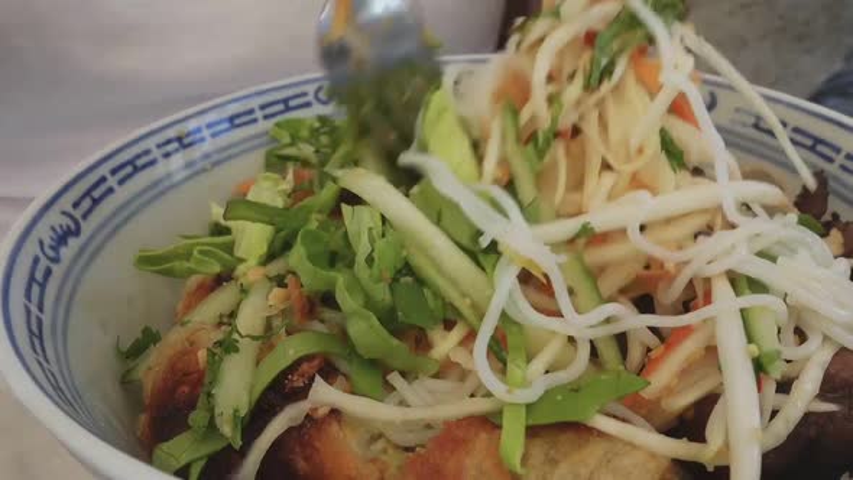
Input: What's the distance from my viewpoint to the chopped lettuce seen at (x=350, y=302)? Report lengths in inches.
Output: It's about 9.9 inches away.
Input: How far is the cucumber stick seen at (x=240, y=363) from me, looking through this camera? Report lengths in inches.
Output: It's roughly 10.1 inches from the lens.
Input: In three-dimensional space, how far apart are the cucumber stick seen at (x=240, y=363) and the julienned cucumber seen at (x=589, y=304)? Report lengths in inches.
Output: approx 2.9 inches
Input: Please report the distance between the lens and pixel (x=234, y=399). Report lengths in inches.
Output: Pixel (x=234, y=399) sits about 9.9 inches away.
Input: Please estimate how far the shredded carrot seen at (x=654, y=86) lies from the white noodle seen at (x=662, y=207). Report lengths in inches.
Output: The distance is about 1.2 inches.
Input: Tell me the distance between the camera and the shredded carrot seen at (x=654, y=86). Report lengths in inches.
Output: About 10.6 inches.
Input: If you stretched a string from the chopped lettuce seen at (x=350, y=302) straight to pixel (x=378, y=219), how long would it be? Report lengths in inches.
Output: Estimated: 0.9 inches.
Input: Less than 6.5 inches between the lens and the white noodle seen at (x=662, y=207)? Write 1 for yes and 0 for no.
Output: 0
